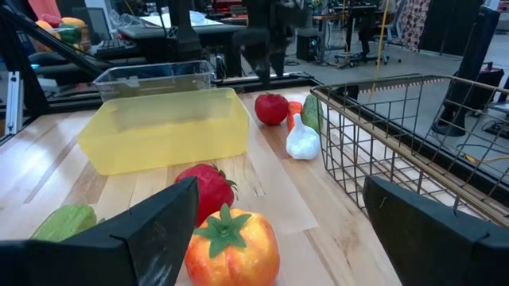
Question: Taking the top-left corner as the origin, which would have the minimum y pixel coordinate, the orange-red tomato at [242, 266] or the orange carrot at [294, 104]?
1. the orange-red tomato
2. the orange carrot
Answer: 2. the orange carrot

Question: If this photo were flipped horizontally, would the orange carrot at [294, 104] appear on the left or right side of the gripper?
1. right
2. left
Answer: 2. left

